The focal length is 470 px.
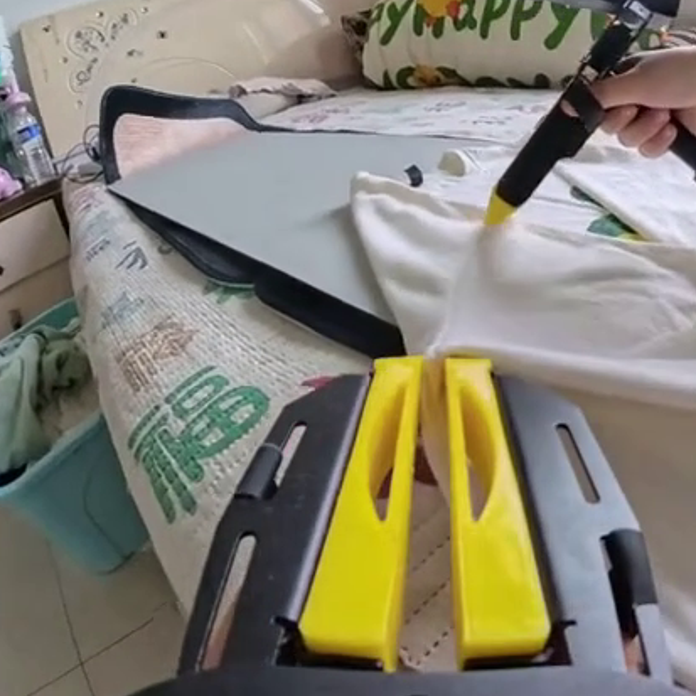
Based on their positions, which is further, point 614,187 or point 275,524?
point 614,187

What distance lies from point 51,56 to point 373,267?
194.6cm

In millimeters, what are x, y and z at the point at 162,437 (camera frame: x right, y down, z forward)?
(-128, 60, 312)

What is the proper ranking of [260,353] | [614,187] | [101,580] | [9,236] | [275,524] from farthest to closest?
[9,236] → [101,580] → [614,187] → [260,353] → [275,524]

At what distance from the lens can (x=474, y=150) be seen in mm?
669

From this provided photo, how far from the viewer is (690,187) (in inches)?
16.51

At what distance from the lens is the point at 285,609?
6.6 cm

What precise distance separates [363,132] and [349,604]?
3.543 ft

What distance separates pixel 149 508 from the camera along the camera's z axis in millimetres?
295

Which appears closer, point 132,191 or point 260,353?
point 260,353

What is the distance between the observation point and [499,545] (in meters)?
0.07

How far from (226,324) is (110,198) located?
0.82 meters

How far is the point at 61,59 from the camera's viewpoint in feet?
4.88

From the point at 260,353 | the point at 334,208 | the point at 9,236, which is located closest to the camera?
the point at 260,353

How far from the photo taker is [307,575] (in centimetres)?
7.1

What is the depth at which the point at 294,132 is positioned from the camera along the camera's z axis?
3.964 feet

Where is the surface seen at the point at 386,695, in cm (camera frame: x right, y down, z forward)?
(0.3, 4.2, 4.8)

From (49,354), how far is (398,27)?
1.60 metres

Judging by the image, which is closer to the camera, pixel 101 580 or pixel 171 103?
pixel 101 580

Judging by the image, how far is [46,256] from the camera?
1332 mm

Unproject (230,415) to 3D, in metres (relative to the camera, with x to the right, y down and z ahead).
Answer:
(-0.076, 0.043, 0.300)

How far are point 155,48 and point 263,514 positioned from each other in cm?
216.7

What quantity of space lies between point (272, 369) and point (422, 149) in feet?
1.86
